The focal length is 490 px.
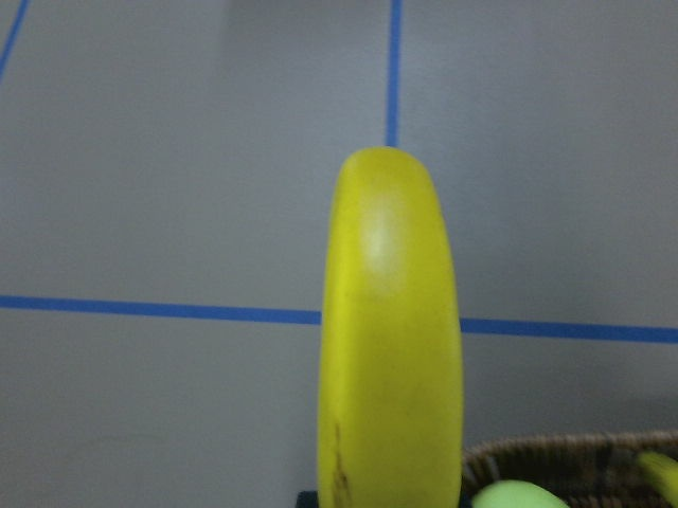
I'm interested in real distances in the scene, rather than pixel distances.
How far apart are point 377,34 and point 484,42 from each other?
0.09 metres

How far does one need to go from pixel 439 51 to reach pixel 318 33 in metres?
0.11

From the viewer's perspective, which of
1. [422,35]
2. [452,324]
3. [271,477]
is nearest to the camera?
[452,324]

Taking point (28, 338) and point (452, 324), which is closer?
point (452, 324)

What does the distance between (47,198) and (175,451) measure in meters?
0.26

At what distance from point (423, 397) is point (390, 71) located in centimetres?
35.1

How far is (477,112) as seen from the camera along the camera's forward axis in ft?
1.29

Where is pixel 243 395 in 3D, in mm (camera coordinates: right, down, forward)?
(-69, 103, 350)

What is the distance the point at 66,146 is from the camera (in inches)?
17.85

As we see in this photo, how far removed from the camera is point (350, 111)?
41.4 cm

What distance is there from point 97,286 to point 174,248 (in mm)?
70

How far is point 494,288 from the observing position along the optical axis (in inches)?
13.59

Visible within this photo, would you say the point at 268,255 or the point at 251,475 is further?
the point at 268,255

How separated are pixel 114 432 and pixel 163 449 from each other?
41 mm

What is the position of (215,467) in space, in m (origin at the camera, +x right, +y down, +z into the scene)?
(-0.085, 0.149, 0.337)

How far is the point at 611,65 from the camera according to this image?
1.273 ft

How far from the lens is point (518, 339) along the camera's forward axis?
1.088ft

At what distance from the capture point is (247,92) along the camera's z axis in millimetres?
439

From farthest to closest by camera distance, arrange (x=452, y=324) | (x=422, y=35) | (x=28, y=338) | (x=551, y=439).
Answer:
(x=422, y=35), (x=28, y=338), (x=551, y=439), (x=452, y=324)

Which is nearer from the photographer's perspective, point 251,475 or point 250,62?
point 251,475

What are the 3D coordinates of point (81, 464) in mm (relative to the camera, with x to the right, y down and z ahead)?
(-187, 154, 353)

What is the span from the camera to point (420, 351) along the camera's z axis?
5.05 inches

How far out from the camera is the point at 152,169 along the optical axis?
0.43 m
